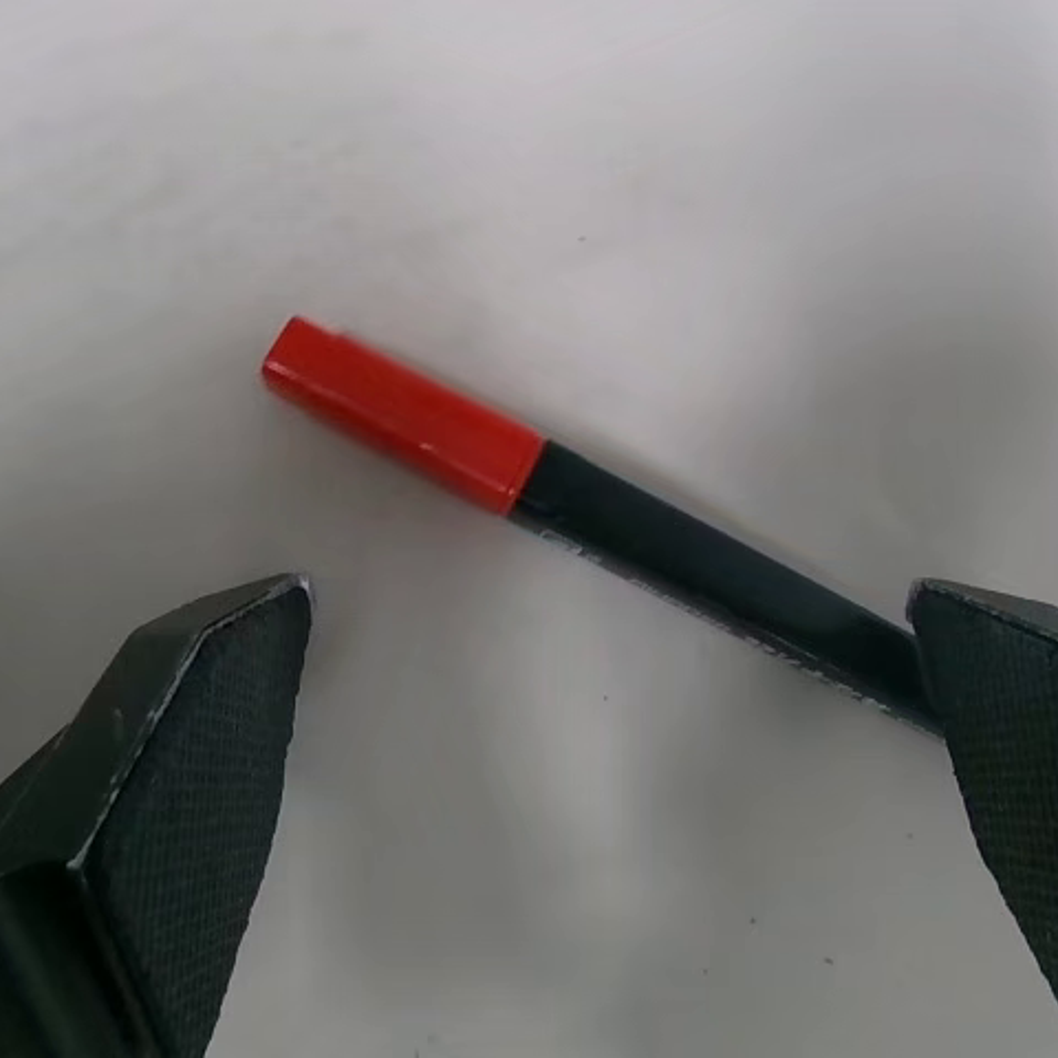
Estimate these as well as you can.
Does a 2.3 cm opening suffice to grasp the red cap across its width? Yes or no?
yes

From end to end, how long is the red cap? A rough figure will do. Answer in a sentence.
The longest visible dimension of the red cap is 4 cm.

